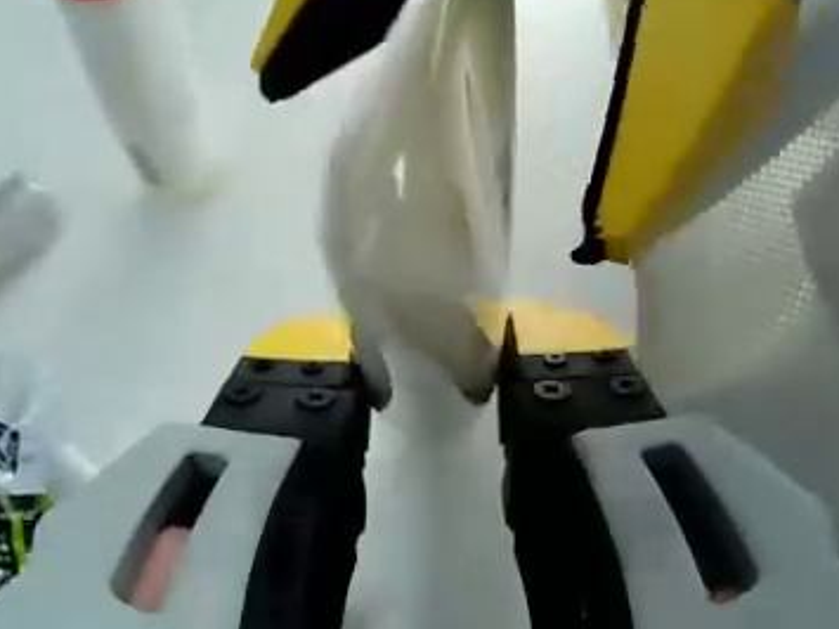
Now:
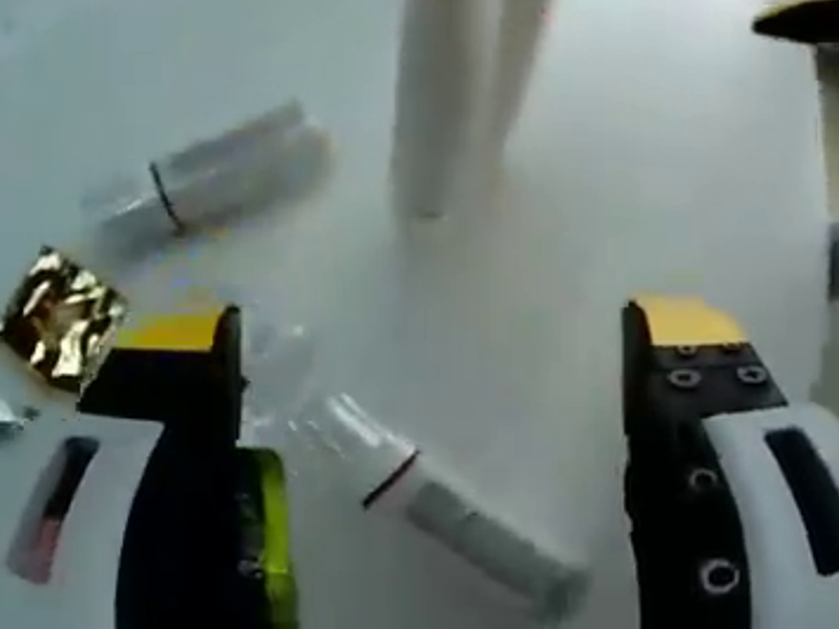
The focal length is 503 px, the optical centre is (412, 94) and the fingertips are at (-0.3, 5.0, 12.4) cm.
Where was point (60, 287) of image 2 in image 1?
out of view
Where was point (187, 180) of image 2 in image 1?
out of view
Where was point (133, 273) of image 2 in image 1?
out of view
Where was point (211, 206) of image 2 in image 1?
out of view
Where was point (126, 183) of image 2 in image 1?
out of view
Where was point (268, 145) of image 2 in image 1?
[2, 217]
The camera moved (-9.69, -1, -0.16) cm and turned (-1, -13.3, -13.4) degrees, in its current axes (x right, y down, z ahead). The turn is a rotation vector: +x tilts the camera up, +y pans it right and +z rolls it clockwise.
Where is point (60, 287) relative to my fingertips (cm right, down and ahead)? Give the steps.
Match in image 1: out of view, so can't triangulate
Depth: about 17.9 cm
Right of the camera: about -16.5 cm
Down from the camera: about 9.0 cm
From the fingertips = (right, down, depth) - fingertips = (-16.5, 9.0, 17.9) - (-0.3, 5.0, 12.4) = (-16.2, 4.0, 5.5) cm
Between the fingers? no
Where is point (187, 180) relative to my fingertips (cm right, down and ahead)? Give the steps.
Match in image 1: out of view, so can't triangulate
Depth: about 20.1 cm
Right of the camera: about -9.8 cm
Down from the camera: about 3.8 cm
From the fingertips = (right, down, depth) - fingertips = (-9.8, 3.8, 20.1) - (-0.3, 5.0, 12.4) = (-9.5, -1.2, 7.7) cm
Between the fingers? no
